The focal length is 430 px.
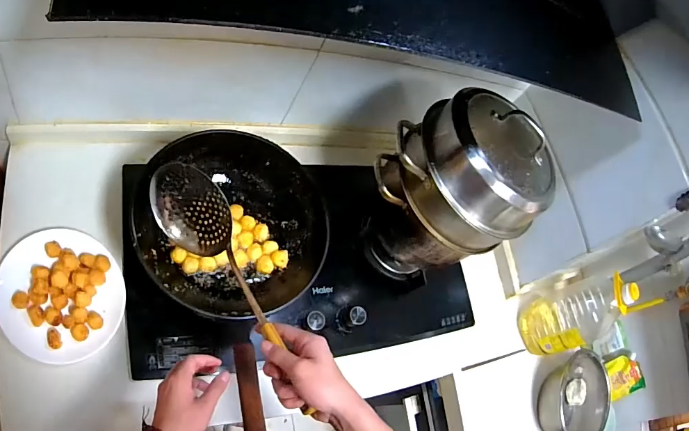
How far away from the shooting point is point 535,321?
1019 millimetres

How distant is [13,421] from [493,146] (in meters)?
0.911

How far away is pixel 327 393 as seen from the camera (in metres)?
0.436

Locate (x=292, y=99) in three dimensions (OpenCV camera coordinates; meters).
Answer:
(-0.104, -0.240, 0.864)

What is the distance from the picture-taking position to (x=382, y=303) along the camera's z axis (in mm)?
935

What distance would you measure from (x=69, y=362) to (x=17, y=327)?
0.380 ft

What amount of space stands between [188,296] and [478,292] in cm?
73.4

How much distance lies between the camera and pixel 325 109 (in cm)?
95.4

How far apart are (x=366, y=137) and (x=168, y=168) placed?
577mm

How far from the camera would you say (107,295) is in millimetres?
660

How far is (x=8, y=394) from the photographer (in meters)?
0.509

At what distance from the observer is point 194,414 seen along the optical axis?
17.78 inches

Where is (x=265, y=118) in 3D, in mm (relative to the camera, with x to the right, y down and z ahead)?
(-167, -209, 895)

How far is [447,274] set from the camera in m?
0.999

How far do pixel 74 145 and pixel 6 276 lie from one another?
29.6 cm

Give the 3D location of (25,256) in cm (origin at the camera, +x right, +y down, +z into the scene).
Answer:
(-57.0, 8.2, 61.4)

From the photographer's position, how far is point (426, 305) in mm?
947
